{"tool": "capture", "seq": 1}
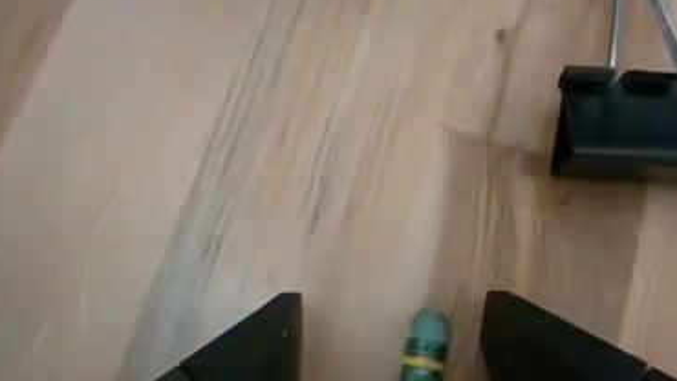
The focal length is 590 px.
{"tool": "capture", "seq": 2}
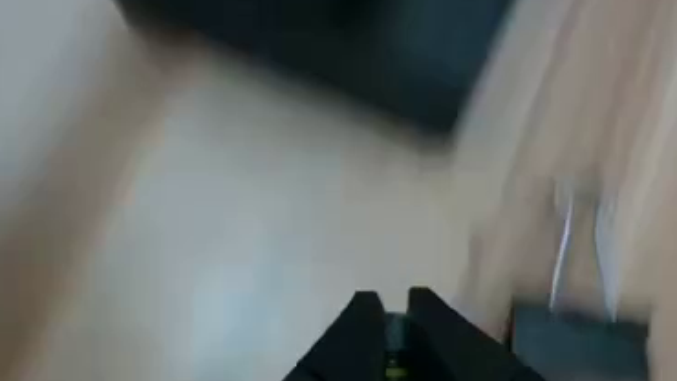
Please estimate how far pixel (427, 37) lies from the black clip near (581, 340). 0.094 m
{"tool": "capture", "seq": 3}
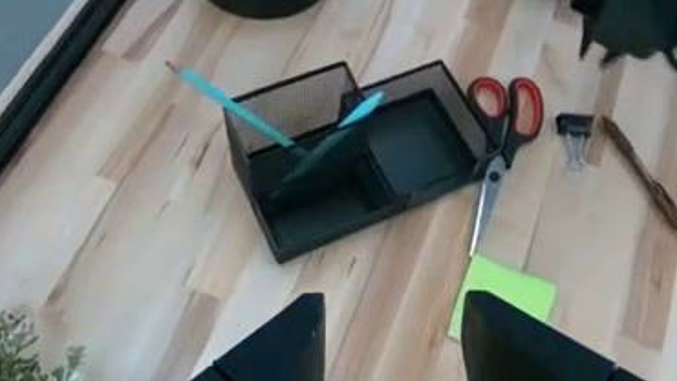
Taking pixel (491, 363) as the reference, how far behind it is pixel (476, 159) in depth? 0.465 m
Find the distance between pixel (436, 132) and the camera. 0.554 m
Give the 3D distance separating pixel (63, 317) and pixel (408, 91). 0.358 m
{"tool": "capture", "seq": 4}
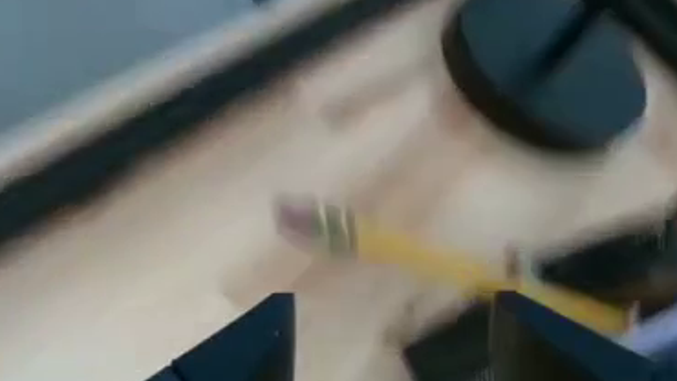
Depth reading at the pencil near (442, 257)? 0.318 m
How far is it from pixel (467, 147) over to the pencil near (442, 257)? 0.091 m
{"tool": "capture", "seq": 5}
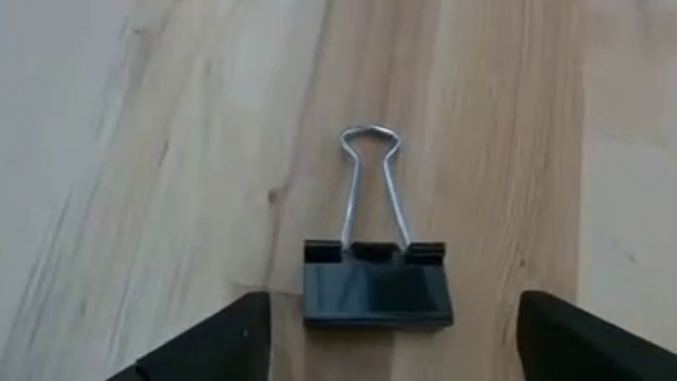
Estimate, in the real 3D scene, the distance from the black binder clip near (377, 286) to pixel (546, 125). 0.071 m
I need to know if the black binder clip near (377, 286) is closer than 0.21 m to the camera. yes
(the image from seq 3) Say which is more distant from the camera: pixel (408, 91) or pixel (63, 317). pixel (408, 91)
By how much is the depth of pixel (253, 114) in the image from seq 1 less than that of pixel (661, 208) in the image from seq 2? 0.033 m
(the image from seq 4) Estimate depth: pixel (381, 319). 0.296 m
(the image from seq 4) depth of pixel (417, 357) 0.282 m
